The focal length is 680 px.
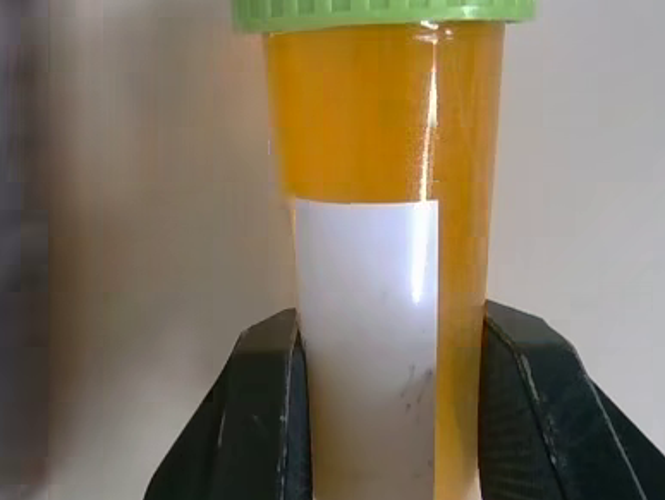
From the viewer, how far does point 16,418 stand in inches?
4.54

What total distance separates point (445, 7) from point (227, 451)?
0.049 metres

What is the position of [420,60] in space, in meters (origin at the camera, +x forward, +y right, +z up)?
(0.071, 0.009, 0.020)

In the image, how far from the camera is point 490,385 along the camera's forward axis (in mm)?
83

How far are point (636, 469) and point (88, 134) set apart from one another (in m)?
0.087

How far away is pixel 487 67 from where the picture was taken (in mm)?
76

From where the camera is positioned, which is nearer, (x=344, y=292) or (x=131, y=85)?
(x=344, y=292)

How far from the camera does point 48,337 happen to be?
11.2 centimetres

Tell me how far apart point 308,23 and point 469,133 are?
0.070 ft

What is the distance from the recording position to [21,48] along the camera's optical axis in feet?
0.321

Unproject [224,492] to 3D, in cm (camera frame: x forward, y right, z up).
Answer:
(6.2, -1.0, -2.2)

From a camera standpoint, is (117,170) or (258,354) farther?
(117,170)

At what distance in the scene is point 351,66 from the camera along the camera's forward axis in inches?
2.82

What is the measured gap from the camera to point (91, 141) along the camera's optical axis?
0.346 feet

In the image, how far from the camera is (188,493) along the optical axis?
0.063 metres

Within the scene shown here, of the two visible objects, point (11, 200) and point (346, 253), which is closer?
point (346, 253)

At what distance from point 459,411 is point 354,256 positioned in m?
0.025

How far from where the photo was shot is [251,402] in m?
0.071

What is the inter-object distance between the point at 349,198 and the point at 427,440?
3.1 centimetres

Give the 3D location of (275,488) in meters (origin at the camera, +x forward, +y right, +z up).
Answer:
(0.062, -0.005, -0.022)
